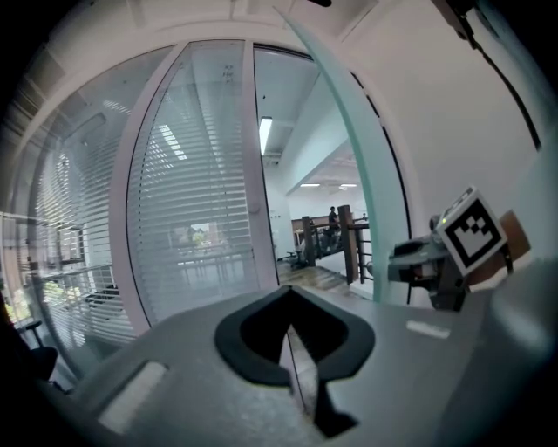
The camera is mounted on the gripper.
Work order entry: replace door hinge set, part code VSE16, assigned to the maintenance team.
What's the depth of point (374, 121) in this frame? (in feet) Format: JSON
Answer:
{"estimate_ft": 2.0}
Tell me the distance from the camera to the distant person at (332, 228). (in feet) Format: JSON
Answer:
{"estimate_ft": 11.2}
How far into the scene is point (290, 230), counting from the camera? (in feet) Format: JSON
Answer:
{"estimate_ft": 13.2}
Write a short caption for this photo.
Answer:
Gripper view of an open office doorway
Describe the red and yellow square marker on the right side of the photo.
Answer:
The square marker on the right is actually black and white, with a blocky pattern.
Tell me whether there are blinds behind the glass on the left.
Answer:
Yes, horizontal slatted blinds are visible behind the glass on the left.
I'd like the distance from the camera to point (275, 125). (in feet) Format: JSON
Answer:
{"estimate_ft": 8.6}
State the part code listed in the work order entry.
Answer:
VSE16
